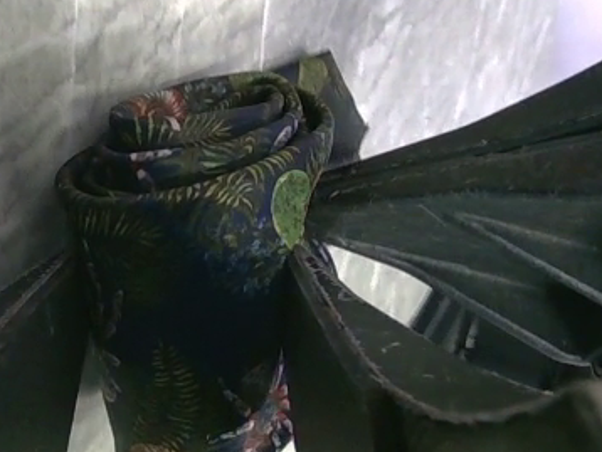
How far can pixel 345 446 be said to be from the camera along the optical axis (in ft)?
0.264

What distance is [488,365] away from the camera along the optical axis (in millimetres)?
485

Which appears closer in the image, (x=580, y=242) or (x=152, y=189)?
(x=152, y=189)

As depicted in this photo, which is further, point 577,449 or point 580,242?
point 580,242

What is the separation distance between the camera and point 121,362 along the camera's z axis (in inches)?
5.26

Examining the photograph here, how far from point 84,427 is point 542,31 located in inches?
19.43

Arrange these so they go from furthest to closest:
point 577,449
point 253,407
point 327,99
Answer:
point 327,99 → point 253,407 → point 577,449

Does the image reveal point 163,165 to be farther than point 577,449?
Yes

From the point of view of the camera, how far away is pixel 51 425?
110 millimetres

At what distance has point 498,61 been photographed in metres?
0.443

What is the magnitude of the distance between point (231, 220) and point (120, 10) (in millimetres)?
56

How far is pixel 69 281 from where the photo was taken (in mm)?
122

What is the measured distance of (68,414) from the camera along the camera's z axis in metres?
0.124

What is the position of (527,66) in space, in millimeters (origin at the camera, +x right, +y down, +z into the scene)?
(171, -123, 523)

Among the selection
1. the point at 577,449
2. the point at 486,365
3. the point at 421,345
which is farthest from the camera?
the point at 486,365

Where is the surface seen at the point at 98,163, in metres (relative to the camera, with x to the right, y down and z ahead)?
(-0.041, -0.012, 0.128)

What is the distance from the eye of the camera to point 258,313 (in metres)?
0.133

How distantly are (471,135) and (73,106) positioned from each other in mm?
88

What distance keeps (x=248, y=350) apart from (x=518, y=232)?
6.8 cm

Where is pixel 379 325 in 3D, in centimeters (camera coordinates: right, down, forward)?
(1.1, 1.4, 10.0)

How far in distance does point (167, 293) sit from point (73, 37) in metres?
0.056

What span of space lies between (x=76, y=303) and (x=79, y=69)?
1.92 inches

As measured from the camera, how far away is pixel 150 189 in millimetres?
122
